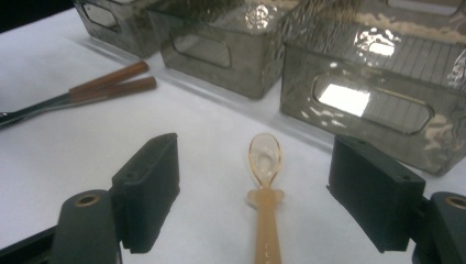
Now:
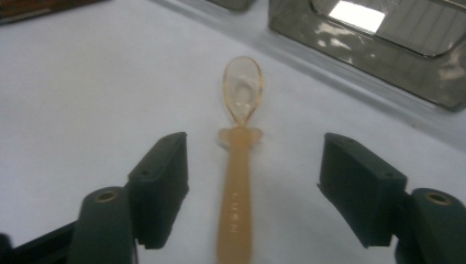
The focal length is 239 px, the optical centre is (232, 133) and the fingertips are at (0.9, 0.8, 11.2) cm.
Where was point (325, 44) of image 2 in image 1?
[327, 124]
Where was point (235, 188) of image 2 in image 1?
[266, 239]
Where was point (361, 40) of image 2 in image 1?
[354, 121]
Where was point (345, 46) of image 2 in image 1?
[342, 125]
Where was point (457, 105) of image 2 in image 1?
[439, 170]
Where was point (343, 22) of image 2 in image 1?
[338, 108]
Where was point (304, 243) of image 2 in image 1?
out of view
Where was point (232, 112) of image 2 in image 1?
[257, 177]
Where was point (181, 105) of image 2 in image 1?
[214, 171]
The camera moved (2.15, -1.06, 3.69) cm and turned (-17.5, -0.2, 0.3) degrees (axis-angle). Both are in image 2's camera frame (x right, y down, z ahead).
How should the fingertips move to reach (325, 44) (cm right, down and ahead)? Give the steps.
Match in image 1: (327, 124)
Lens distortion: small
With the camera's turn undone = (327, 124) rotated by (17.5, 0.2, -0.3) degrees = (334, 47)
Parallax in x = 334 - 325 = 9 px, too small to triangulate
Depth by eye ≈ 17.3 cm
Right of the camera = (x - centre x) × depth / focal length = (325 - 232) × 17.3 / 239 = 6.7 cm
Down from the camera = (y - centre y) × depth / focal length = (44 - 133) × 17.3 / 239 = -6.4 cm
From the fingertips = (right, down, depth) - fingertips = (6.7, -6.4, 17.3) - (0.9, 0.8, 11.2) = (5.8, -7.2, 6.1) cm
Is that point where the fingertips would close? no
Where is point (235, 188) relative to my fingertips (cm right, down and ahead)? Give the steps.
Match in image 1: (266, 239)
Lens distortion: small
With the camera's turn undone = (266, 239) rotated by (17.5, 0.2, -0.3) degrees = (264, 160)
Parallax in x = 264 - 235 = 29 px
Pixels from centre = 264 - 232 = 32 px
Depth = (focal length × move right - pixels from centre × move ahead) / parallax = (239 × 2.15 - 32 × 3.69) / 29 = (513.85 - 118.08) / 29 = 395.77 / 29 = 13.6 cm
Right of the camera = (x - centre x) × depth / focal length = (235 - 232) × 13.6 / 239 = 0.2 cm
Down from the camera = (y - centre y) × depth / focal length = (188 - 133) × 13.6 / 239 = 3.1 cm
From the fingertips = (right, down, depth) - fingertips = (0.2, 3.1, 13.6) - (0.9, 0.8, 11.2) = (-0.7, 2.3, 2.4) cm
Is that point where the fingertips would close? no
